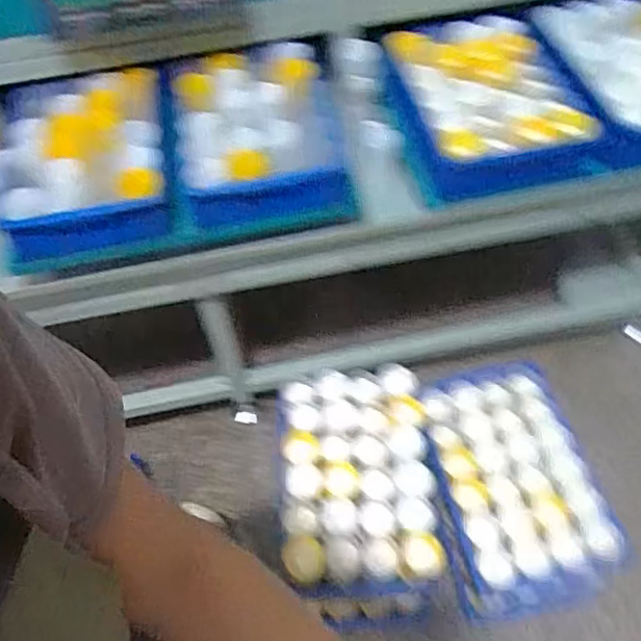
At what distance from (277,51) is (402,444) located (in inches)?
29.18

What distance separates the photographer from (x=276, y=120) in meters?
1.007

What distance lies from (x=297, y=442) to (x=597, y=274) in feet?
2.919

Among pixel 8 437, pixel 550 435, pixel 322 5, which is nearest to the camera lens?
pixel 8 437

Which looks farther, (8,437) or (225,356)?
(225,356)

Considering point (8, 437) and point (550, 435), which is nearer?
point (8, 437)

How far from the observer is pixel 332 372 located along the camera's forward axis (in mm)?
1172

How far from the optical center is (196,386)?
1.377 m

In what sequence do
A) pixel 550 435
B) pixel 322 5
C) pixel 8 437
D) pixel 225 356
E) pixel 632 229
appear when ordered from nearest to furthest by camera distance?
pixel 8 437 → pixel 322 5 → pixel 550 435 → pixel 225 356 → pixel 632 229

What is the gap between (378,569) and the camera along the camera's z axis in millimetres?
994

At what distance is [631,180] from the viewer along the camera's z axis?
1.018 m

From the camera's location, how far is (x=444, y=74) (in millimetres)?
1090

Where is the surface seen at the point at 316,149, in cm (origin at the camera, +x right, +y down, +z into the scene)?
(-0.6, -29.0, 102.7)

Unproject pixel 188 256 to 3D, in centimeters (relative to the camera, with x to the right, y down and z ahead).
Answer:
(-21.0, -10.2, 96.5)

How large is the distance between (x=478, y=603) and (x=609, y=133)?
875mm

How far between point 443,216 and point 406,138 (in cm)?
15.6

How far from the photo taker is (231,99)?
1.035 m

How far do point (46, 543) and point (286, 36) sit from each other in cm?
103.1

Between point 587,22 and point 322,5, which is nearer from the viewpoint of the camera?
point 322,5

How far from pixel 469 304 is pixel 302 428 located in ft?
2.314

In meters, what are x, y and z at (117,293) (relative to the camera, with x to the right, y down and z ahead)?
(-0.344, -0.045, 1.024)

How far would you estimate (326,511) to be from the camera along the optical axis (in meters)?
1.029

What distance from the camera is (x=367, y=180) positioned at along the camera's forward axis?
1122 mm
